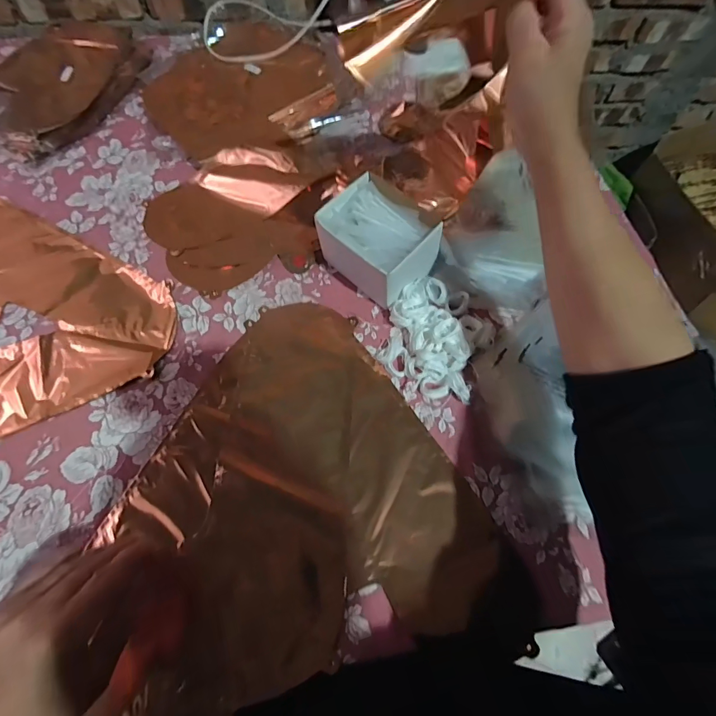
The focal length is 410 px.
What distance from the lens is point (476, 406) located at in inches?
17.14

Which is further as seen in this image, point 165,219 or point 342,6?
point 342,6

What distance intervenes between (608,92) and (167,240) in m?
1.146

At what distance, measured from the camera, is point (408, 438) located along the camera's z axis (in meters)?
0.415

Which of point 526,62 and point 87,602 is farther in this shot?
point 526,62

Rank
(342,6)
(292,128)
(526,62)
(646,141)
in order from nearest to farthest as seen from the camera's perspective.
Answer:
(526,62), (292,128), (342,6), (646,141)

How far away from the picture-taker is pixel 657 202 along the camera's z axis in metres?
0.993

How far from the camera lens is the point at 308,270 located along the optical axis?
514 mm

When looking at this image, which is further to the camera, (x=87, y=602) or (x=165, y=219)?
(x=165, y=219)

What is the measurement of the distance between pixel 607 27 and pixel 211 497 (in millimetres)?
1214

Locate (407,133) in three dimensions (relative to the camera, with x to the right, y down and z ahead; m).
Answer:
(0.079, -0.357, 0.644)

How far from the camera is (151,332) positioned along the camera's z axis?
1.514 feet

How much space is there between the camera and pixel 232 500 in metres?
0.381

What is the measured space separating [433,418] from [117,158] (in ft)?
1.927

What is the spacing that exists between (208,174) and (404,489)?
1.610ft

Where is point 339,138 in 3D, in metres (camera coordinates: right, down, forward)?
(-0.029, -0.345, 0.639)

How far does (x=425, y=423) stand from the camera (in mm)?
424

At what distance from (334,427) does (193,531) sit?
0.158 metres

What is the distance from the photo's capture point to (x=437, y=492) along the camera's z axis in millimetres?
388

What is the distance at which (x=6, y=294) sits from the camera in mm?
477

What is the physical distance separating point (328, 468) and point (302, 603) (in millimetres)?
115

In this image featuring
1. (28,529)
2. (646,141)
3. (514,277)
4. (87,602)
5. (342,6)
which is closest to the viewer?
(87,602)

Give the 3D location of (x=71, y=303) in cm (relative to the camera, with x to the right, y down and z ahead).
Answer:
(-33.7, -6.4, 47.8)
